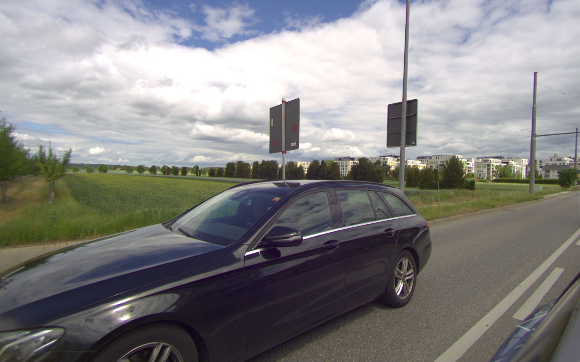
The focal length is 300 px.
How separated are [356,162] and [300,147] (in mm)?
52091

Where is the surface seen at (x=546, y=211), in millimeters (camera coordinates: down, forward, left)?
(1508, 13659, -11880)

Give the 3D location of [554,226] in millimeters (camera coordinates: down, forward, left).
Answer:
(1524, 9725, -8691)

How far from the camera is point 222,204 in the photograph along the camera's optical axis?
3680 millimetres

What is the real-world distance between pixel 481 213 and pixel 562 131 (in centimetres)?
2078

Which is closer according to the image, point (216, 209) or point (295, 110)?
point (216, 209)

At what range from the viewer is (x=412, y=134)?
35.1 feet

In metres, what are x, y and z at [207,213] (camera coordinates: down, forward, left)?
(0.40, 3.50, 0.92)

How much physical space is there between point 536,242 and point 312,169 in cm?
5863

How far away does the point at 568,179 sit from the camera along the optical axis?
48.3 metres

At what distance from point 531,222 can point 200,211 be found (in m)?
11.7

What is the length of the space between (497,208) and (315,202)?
14.4 meters

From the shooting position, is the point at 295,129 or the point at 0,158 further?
the point at 0,158

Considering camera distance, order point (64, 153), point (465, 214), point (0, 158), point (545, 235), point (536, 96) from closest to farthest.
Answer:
point (545, 235)
point (465, 214)
point (0, 158)
point (64, 153)
point (536, 96)

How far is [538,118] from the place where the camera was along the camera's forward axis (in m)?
26.7

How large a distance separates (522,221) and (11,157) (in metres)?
25.1

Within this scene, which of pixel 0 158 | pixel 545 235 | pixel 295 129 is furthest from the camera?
pixel 0 158

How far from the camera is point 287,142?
625 centimetres

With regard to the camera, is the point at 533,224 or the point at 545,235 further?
the point at 533,224

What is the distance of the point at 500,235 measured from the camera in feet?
25.7

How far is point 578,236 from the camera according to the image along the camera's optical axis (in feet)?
26.1

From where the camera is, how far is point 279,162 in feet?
258

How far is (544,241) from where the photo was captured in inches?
286
